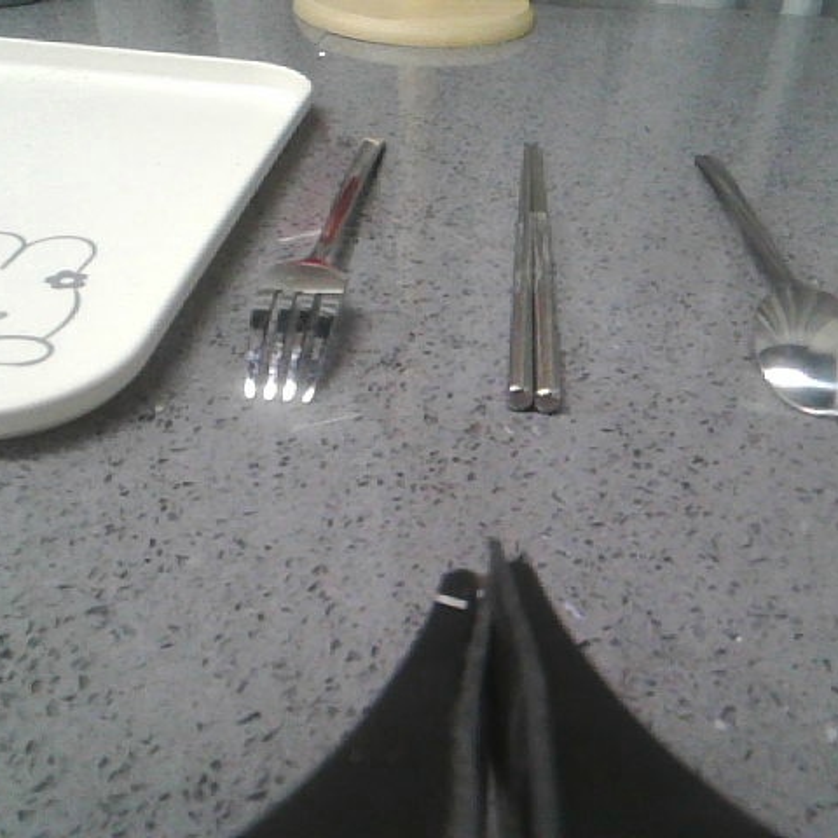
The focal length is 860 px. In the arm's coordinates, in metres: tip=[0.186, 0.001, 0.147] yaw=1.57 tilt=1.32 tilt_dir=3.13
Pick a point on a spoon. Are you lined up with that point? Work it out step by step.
Spoon: at (796, 302)
Going straight down, the gripper lands at: (493, 802)
Offset right in the picture ≈ 0.098 m
Offset up in the picture ≈ 0.164 m
Picture right, in the arm's axes = (cos(yaw), sin(yaw)) = (cos(1.57), sin(1.57)) = (0.001, 1.000)
Picture up, in the arm's axes = (-sin(yaw), cos(yaw)) = (-1.000, 0.001)
Move = offset right × picture right + offset up × picture up = 0.098 × (0.001, 1.000) + 0.164 × (-1.000, 0.001) = (-0.164, 0.098) m
New position = tip + move = (0.186, 0.001) + (-0.164, 0.098) = (0.022, 0.099) m
Length of the move = √((-0.164)² + 0.098²) = 0.191 m
Lined up (within 0.02 m)? 0.191 ≥ 0.02, so no
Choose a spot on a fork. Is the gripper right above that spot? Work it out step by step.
Fork: at (316, 278)
Going straight down, the gripper lands at: (493, 802)
Offset right in the picture ≈ -0.048 m
Offset up in the picture ≈ 0.141 m
Picture right, in the arm's axes = (cos(yaw), sin(yaw)) = (cos(1.57), sin(1.57)) = (0.001, 1.000)
Picture up, in the arm's axes = (-sin(yaw), cos(yaw)) = (-1.000, 0.001)
Move = offset right × picture right + offset up × picture up = -0.048 × (0.001, 1.000) + 0.141 × (-1.000, 0.001) = (-0.141, -0.048) m
New position = tip + move = (0.186, 0.001) + (-0.141, -0.048) = (0.045, -0.047) m
Length of the move = √((-0.141)² + (-0.048)²) = 0.149 m
Lined up (within 0.02 m)? 0.149 ≥ 0.02, so no
